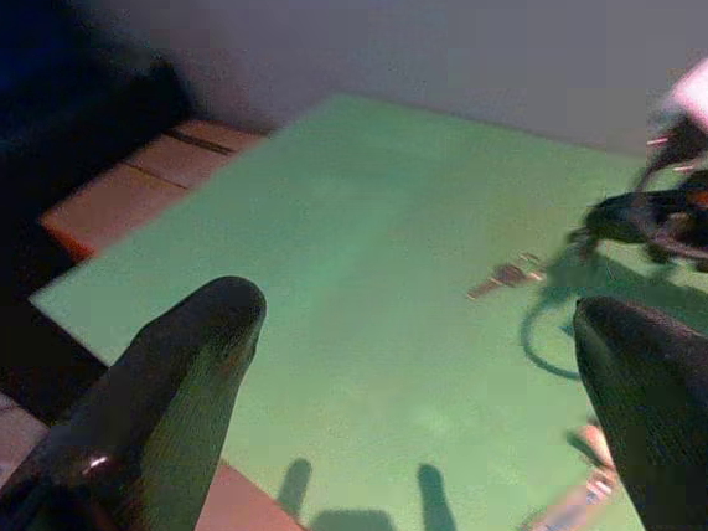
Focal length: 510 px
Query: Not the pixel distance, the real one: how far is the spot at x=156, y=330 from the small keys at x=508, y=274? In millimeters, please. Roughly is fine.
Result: Approximately 358 millimeters.
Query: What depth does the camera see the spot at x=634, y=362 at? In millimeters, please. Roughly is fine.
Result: Approximately 78 millimeters.
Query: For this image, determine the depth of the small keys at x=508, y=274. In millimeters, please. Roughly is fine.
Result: Approximately 401 millimeters.
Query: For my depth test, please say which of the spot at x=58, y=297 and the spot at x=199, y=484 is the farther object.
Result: The spot at x=58, y=297.
